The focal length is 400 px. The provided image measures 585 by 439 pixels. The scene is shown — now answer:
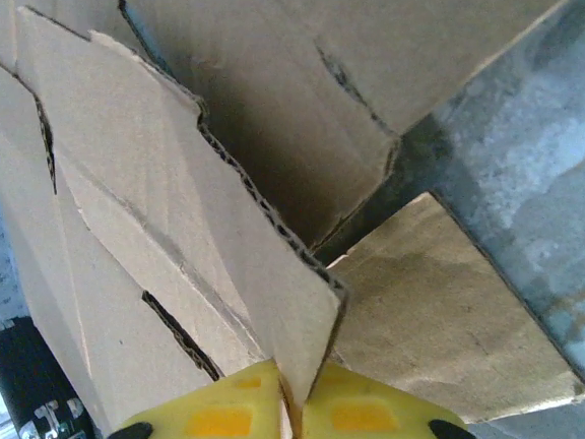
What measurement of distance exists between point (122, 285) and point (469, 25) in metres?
0.180

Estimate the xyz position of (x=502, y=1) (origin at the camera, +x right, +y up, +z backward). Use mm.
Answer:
(30, 31, -58)

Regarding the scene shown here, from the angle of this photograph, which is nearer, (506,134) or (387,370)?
(506,134)

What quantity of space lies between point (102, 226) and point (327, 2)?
145mm

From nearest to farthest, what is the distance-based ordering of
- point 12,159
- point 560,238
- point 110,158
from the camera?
point 560,238 < point 110,158 < point 12,159

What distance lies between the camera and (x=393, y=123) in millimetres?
75

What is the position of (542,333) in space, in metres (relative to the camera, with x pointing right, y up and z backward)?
(0.042, -0.019, -0.067)

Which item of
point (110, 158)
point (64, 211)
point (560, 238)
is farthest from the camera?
point (64, 211)

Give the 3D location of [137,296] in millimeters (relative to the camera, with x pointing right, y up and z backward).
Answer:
(-71, -35, -180)

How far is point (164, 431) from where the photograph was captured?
0.061 metres

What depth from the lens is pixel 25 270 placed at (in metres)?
0.392

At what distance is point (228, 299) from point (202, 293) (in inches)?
0.63

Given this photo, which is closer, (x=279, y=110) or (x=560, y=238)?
(x=560, y=238)

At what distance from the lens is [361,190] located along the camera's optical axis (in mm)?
85

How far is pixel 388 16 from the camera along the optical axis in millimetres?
70

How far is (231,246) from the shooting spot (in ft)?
0.318

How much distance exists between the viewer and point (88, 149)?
6.04 inches

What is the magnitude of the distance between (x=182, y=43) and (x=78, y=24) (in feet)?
0.249

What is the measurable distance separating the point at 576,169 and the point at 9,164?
0.343 meters

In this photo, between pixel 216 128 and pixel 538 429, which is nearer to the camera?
pixel 538 429

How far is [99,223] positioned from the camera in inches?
7.12

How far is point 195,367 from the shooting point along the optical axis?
6.19 inches

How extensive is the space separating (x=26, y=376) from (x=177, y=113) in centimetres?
51.8
